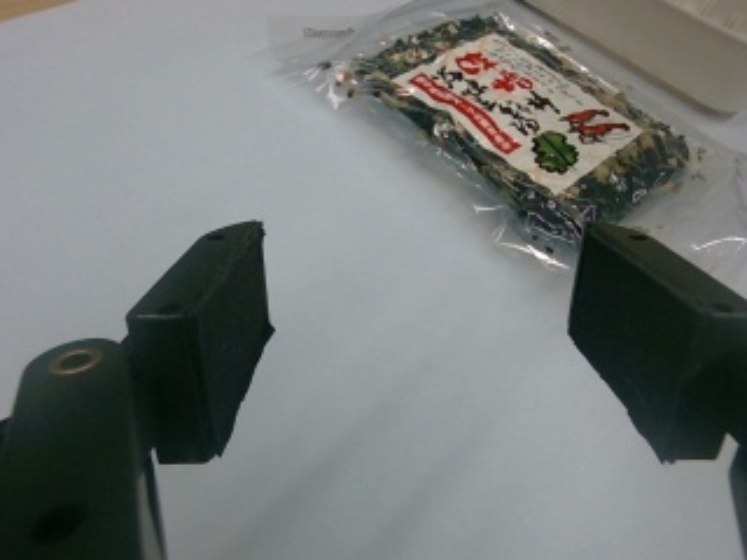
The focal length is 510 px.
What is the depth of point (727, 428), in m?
0.078
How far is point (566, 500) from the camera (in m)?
0.186
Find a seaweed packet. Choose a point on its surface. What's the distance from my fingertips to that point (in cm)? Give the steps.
Where the fingertips would meet: at (412, 258), depth ≈ 10.8 cm
Seaweed packet: at (577, 157), depth ≈ 27.5 cm
Forward = object depth - fingertip depth = 27.5 - 10.8 = 16.7 cm
Right of the fingertips ≈ 9.8 cm
Down from the fingertips ≈ -6.2 cm
Total distance = √(forward² + right² + down²) = √(16.7² + 9.8² + (-6.2)²) = 20.3 cm
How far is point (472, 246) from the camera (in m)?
0.250
